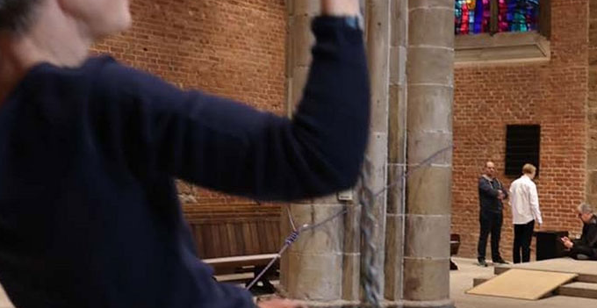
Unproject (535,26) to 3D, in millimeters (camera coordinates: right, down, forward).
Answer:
(3815, -2046, 14871)

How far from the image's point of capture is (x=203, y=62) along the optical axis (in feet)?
46.8

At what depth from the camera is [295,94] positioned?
5.86 m

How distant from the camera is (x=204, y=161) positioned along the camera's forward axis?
36.8 inches

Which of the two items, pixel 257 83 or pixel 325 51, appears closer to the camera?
pixel 325 51

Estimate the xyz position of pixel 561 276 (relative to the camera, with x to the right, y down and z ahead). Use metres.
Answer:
(2.94, 1.38, 10.32)

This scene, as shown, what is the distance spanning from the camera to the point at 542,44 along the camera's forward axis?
1449 cm

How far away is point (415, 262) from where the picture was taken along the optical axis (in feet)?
20.2

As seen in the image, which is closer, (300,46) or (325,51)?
(325,51)

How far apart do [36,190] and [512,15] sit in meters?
14.9

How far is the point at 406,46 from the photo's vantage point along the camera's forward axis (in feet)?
20.3

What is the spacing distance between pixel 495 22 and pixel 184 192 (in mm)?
5872

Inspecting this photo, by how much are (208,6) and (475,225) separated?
551 cm

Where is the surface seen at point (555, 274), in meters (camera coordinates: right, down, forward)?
(2.92, 1.37, 10.48)

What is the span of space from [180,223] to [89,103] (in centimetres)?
19

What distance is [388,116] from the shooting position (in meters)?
6.06

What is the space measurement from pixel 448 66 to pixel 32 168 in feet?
17.7

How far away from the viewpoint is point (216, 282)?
1.10 metres

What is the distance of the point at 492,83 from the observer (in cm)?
1508

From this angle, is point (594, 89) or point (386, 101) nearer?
point (386, 101)

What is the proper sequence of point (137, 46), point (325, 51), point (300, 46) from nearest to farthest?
point (325, 51) → point (300, 46) → point (137, 46)

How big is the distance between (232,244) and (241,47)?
5.64 m

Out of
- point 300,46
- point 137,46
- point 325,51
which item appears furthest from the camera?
point 137,46
